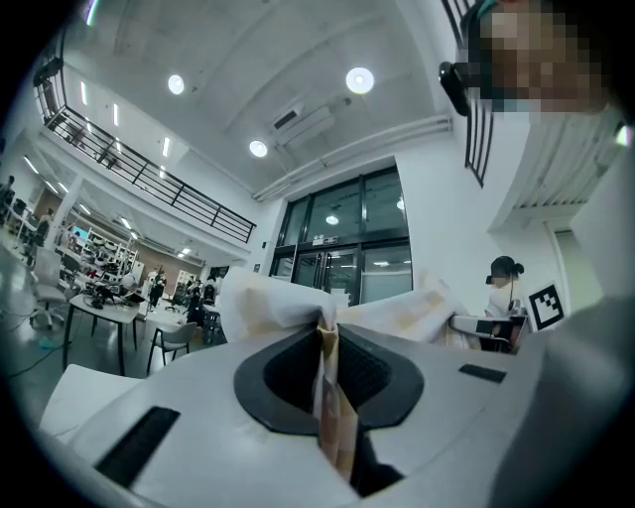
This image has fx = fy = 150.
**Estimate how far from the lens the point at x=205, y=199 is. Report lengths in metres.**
3.584

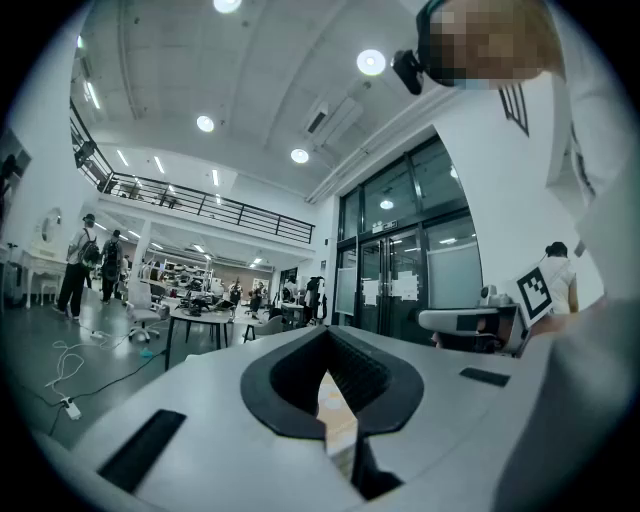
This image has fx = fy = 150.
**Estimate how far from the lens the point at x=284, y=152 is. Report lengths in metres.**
4.673

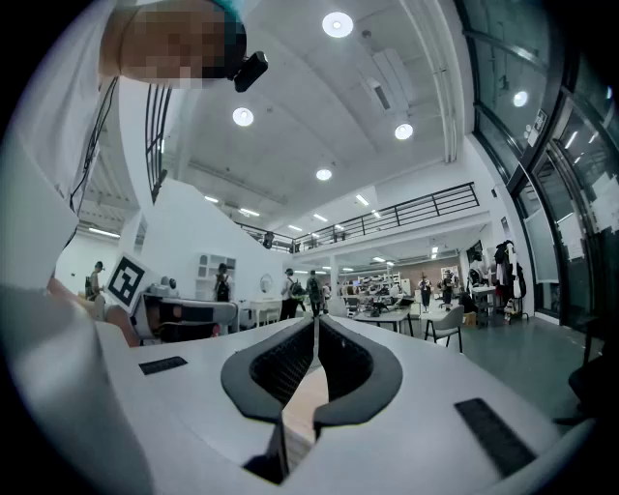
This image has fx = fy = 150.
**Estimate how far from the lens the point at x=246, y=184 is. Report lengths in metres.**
6.092

